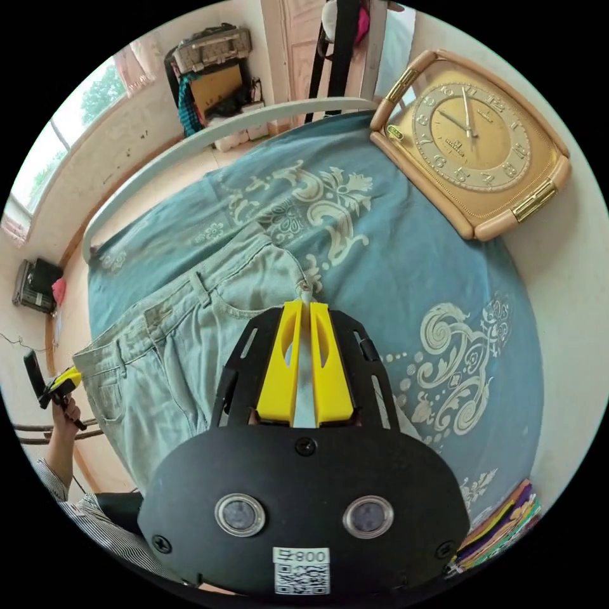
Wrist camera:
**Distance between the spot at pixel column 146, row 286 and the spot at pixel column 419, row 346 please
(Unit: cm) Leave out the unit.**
47.0

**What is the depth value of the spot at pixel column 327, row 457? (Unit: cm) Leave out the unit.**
4.2

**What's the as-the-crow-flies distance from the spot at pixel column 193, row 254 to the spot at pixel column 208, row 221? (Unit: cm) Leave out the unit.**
7.1

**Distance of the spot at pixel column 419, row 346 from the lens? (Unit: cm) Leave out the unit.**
22.9

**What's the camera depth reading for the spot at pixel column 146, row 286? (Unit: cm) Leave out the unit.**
25.0

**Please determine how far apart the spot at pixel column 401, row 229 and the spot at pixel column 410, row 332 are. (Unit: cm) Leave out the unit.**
17.1

